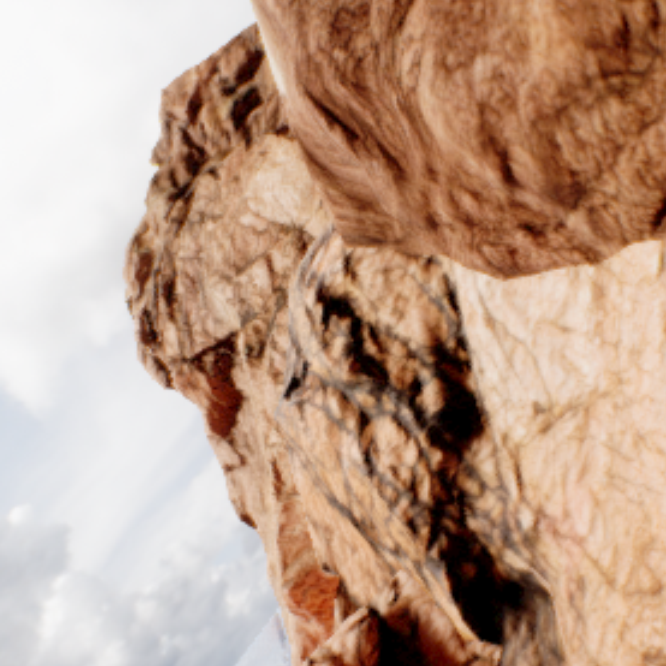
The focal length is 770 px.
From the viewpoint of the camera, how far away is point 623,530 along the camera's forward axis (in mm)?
9485

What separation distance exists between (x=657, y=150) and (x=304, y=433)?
33.8 ft

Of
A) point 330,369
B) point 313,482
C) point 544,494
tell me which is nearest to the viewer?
point 544,494

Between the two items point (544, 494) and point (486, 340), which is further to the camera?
point (486, 340)

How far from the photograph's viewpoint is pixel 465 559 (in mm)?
12733

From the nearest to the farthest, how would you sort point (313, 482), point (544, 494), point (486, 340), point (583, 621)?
point (583, 621)
point (544, 494)
point (486, 340)
point (313, 482)

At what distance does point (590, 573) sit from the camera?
10079mm

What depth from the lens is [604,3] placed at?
27.1 ft

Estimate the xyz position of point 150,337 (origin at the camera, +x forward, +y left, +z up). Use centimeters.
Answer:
(3886, 896, -40)

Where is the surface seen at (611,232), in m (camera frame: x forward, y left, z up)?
(9.97, -3.65, 1.28)

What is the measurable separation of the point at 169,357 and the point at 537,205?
28.2 m

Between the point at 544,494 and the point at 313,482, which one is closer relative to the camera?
the point at 544,494

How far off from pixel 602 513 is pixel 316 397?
7.52m

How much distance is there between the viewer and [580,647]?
1004cm

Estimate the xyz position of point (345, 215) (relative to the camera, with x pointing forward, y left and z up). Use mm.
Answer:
(15358, -280, 2245)

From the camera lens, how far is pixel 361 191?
1455 cm

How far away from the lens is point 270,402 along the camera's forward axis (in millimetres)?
28944

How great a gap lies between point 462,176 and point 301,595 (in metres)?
20.3

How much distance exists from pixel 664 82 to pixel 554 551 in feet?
21.3

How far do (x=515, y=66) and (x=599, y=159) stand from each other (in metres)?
1.56

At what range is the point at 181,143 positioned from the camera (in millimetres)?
39825

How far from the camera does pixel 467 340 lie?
13.6 metres
